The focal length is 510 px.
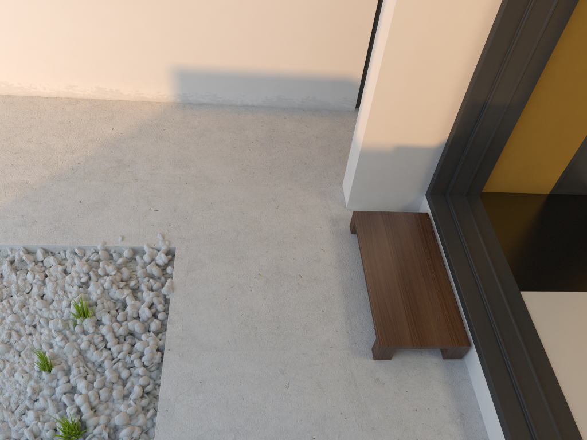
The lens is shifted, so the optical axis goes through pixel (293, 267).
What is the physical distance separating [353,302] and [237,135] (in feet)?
3.92

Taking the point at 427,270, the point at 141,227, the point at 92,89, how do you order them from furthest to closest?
the point at 92,89 > the point at 141,227 > the point at 427,270

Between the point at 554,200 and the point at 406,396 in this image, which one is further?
the point at 554,200

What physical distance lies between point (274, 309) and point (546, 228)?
129 centimetres

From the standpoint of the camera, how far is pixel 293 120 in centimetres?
285

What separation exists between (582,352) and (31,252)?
7.34 feet

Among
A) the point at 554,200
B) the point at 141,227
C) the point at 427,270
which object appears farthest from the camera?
the point at 554,200

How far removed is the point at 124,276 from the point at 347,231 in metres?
1.00

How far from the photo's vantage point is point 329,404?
179 cm

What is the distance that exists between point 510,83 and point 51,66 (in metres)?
2.24

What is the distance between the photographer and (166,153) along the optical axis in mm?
2565

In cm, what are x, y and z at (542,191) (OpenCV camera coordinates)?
(119, -37, 242)

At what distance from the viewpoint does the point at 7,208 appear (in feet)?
7.33

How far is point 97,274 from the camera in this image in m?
2.09

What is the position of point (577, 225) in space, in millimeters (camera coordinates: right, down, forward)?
(1297, -194, 2312)

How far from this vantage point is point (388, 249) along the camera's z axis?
215cm

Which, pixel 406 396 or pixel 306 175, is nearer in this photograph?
pixel 406 396

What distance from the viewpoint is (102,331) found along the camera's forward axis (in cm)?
187

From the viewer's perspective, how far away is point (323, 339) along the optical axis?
6.42 ft

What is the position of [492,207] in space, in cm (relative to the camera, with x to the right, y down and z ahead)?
(92, -28, 234)

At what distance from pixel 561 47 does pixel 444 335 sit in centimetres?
114

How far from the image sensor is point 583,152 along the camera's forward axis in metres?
2.27

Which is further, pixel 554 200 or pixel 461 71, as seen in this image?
pixel 554 200
